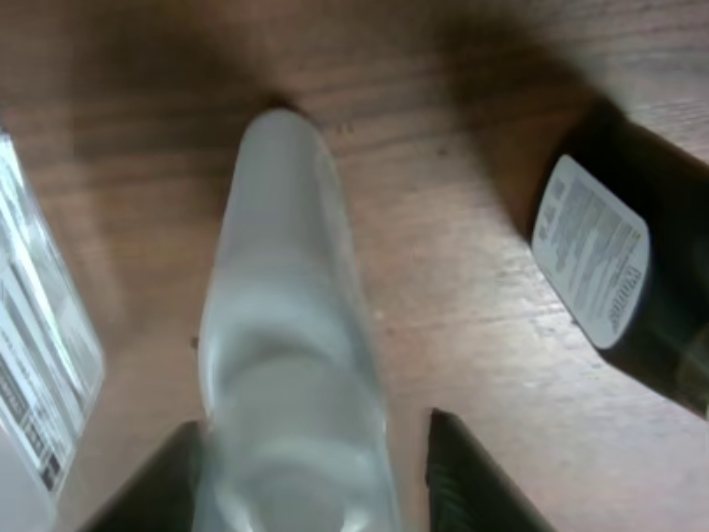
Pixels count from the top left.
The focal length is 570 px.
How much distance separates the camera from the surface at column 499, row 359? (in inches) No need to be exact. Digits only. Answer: 9
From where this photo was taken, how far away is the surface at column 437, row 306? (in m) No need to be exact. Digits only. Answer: 0.21
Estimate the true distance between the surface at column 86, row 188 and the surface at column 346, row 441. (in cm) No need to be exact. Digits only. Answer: 13
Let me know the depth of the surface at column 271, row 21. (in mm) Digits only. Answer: 155
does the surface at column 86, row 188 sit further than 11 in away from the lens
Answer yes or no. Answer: no
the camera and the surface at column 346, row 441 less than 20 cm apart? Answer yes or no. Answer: yes
